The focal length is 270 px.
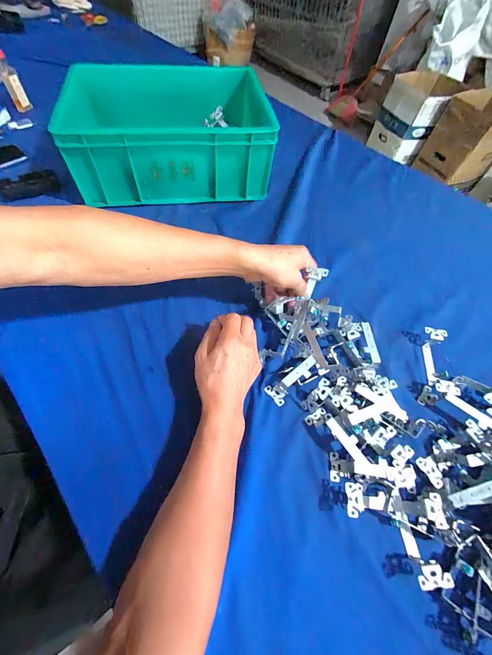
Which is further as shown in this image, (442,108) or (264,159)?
(442,108)

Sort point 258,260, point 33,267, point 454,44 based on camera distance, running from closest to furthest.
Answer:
point 33,267 < point 258,260 < point 454,44

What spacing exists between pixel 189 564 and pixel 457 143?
7.321ft

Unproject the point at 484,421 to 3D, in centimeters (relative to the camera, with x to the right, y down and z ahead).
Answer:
(30.8, 12.2, 36.1)

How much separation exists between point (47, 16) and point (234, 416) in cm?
177.0

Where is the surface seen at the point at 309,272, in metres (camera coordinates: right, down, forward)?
(0.098, -0.085, 0.430)

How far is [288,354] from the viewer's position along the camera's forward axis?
16.65 inches

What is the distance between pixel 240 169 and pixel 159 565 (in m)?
0.627

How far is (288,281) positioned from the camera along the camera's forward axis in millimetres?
400

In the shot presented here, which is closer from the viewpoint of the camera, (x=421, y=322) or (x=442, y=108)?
(x=421, y=322)

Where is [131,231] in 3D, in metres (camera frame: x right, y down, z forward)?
(-0.128, -0.108, 0.303)

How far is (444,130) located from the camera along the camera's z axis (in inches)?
64.54

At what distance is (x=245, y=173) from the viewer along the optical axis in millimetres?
569

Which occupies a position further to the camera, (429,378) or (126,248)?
(429,378)

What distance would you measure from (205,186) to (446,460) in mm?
622

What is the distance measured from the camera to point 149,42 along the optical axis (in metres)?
1.172

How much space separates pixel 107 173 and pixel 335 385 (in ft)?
1.828

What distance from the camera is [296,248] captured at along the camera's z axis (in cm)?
40.4

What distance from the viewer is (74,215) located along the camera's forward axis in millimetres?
274

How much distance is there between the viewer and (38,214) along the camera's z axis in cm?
25.8

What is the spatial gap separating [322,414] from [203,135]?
511 mm

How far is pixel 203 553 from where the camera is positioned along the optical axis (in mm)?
237

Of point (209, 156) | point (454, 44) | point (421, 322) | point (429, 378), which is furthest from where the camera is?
point (454, 44)
